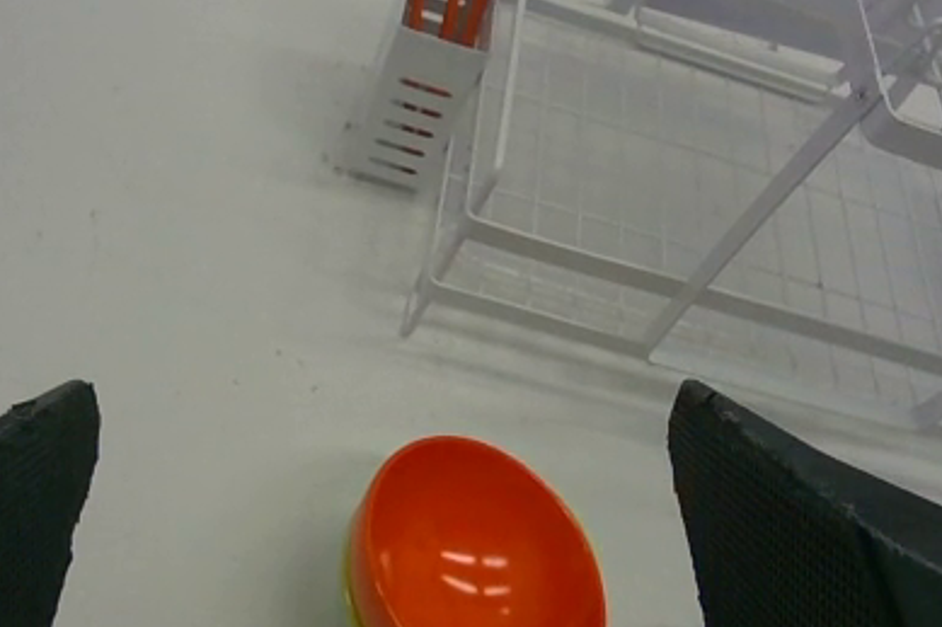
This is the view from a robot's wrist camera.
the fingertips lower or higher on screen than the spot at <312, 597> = higher
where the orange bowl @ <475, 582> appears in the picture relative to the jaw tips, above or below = below
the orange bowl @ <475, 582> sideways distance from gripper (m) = 0.030 to the right
